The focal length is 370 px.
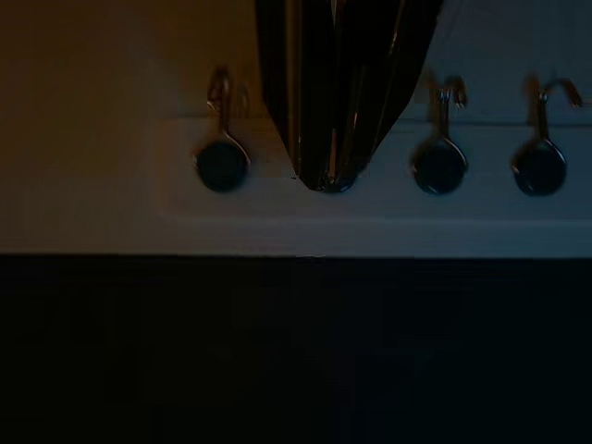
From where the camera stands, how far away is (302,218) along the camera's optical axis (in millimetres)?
142

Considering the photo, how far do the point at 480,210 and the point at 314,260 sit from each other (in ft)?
0.22

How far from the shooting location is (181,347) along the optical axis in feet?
0.48

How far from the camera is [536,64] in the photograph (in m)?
0.14

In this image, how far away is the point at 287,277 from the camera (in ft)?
0.47

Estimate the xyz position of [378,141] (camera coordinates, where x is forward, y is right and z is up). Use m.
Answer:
(0.083, 0.019, 0.020)

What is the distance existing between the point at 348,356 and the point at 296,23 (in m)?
0.12

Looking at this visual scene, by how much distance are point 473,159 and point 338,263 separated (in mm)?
66

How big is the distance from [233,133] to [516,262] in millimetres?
122

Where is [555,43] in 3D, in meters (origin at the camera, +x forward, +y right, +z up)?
(0.138, 0.098, 0.070)

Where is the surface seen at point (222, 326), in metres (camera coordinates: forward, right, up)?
(0.146, -0.029, -0.040)

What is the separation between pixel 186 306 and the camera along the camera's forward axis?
0.477 feet

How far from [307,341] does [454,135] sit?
0.10 meters

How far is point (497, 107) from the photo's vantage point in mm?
139

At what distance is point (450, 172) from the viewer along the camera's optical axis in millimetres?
139

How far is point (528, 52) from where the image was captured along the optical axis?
0.14 meters

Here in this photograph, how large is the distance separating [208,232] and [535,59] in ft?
0.46

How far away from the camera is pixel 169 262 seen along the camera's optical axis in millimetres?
143
